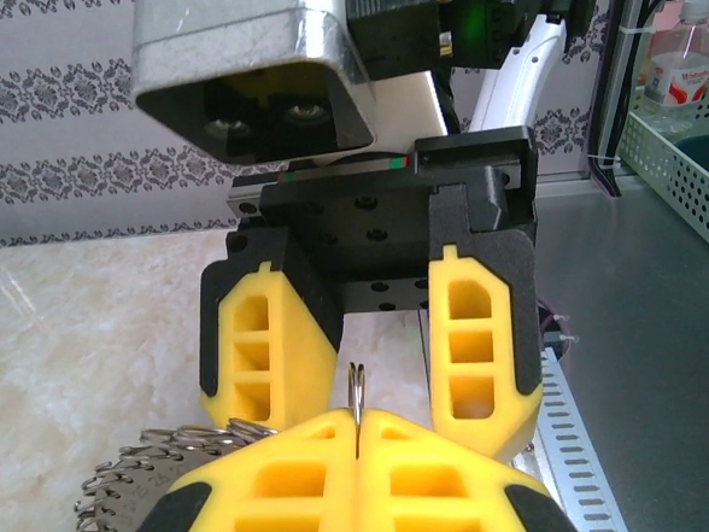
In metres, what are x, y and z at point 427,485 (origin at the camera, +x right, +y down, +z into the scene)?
(0.011, 0.034, 0.074)

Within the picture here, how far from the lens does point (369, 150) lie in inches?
5.83

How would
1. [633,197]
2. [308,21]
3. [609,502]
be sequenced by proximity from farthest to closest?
[633,197] > [609,502] > [308,21]

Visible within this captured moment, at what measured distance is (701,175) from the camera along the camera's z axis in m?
0.545

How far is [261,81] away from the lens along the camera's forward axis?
0.085 metres

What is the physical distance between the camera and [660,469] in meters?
0.374

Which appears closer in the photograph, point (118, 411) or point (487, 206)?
point (487, 206)

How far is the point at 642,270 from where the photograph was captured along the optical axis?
0.545 meters

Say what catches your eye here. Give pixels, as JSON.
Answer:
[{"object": "keyring", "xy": [158, 462]}]

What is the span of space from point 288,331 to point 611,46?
2.111ft

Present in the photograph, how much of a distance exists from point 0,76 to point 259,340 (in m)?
0.748

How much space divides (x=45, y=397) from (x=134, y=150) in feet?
1.246

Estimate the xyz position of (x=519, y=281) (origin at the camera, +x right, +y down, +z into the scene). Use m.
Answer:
(0.040, 0.004, 0.115)

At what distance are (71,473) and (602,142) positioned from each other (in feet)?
2.437

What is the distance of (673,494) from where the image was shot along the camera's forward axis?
0.360 meters

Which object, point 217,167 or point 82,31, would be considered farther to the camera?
point 217,167

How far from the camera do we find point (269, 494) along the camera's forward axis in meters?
0.072

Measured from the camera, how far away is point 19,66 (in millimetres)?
636
